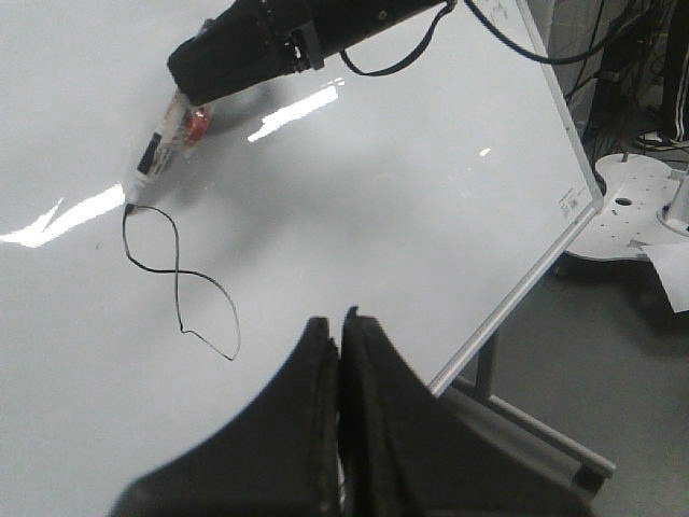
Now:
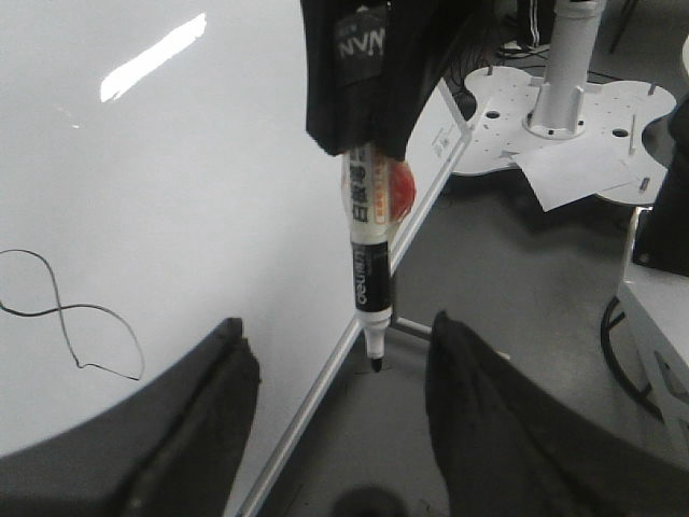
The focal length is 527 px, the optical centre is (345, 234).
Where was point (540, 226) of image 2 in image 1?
[667, 330]
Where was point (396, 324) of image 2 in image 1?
[489, 402]
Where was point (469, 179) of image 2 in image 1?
[589, 264]
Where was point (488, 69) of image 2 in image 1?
[622, 156]
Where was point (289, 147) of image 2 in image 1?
[412, 171]
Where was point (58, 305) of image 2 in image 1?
[176, 267]
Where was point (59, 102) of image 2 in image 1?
hidden
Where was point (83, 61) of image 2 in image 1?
hidden
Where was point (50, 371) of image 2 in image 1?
[155, 327]
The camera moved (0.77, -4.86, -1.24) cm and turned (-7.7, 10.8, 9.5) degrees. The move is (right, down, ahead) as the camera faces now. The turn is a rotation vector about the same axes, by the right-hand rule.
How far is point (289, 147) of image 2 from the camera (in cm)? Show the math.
In image 1: (412, 171)
Lens distortion: small
With the camera's turn undone = (412, 171) rotated by (7.7, -10.8, -9.5) degrees = (295, 96)
Disparity in y = 96 − 147 = -51 px
Pixels from centre = 96 − 234 = -138 px
Depth = (focal length × move down − pixels from centre × move ahead) / disparity = (527 × (-4.86) − (-138) × (-1.24)) / (-51) = (-2561.22 − 171.12) / (-51) = -2732.34 / (-51) = 53.6 cm
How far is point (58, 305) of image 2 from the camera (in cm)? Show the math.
In image 1: (176, 267)
Lens distortion: small
With the camera's turn undone = (176, 267) rotated by (7.7, -10.8, -9.5) degrees = (62, 234)
Disparity in y = 234 − 305 = -71 px
Pixels from centre = 234 − 234 = 0 px
Depth = (focal length × move down − pixels from centre × move ahead) / disparity = (527 × (-4.86) − 0 × (-1.24)) / (-71) = (-2561.22 − 0) / (-71) = -2561.22 / (-71) = 36.1 cm
